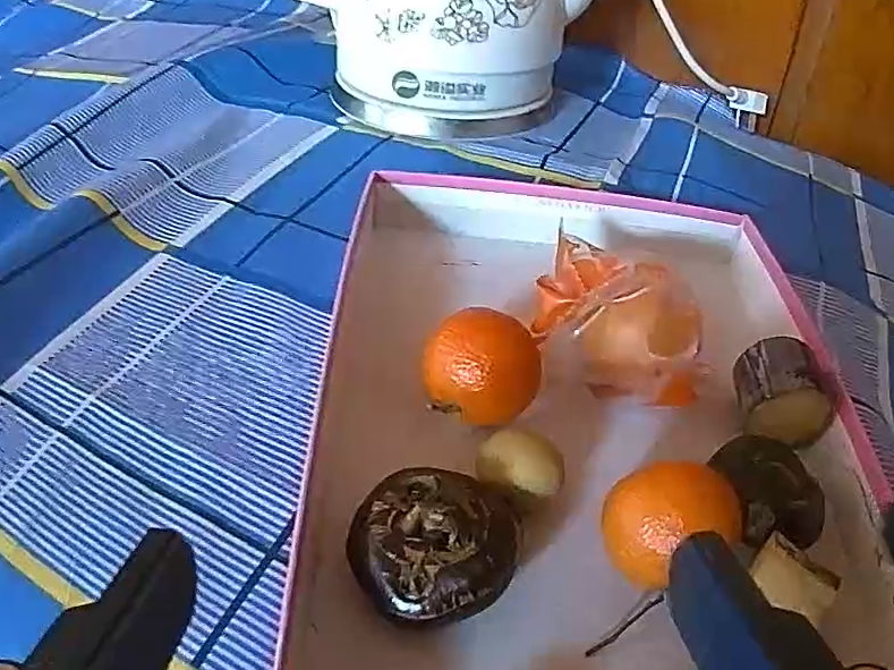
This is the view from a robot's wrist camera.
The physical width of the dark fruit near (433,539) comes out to 46 mm.
